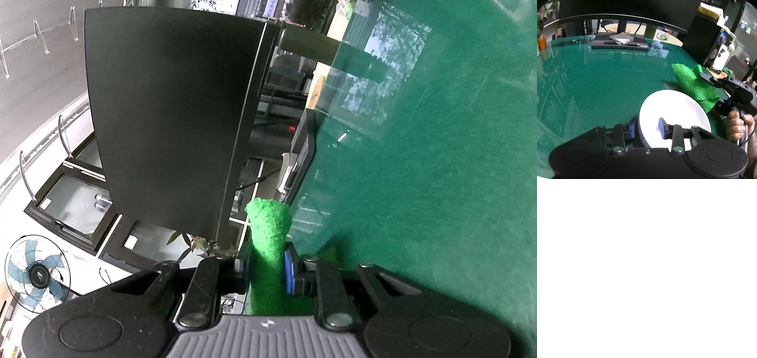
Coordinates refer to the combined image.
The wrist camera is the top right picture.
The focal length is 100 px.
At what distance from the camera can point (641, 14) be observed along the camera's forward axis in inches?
10.83

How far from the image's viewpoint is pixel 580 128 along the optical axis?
13.1 cm

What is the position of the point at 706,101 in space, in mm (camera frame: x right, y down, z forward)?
(140, 14, 218)

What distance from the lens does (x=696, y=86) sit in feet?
0.73

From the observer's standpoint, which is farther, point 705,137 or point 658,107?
point 658,107

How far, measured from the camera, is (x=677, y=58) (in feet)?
1.33

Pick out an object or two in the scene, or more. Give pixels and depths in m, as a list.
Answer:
- white bowl [674, 110]: 0.166 m
- green table [598, 83]: 0.204 m
- green cloth [693, 83]: 0.225 m

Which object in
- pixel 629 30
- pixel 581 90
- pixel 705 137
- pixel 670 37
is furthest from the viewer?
pixel 670 37

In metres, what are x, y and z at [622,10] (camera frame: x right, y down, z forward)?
(-0.086, -0.285, 0.246)

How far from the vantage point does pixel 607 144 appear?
0.13m

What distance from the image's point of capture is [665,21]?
0.31 metres

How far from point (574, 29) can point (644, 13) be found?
1.83m

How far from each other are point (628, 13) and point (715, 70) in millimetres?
461

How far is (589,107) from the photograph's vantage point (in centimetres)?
16.2

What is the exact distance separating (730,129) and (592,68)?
371 millimetres

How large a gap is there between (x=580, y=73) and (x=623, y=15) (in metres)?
0.24

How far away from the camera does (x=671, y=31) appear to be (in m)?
2.42

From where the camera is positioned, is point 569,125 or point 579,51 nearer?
point 569,125
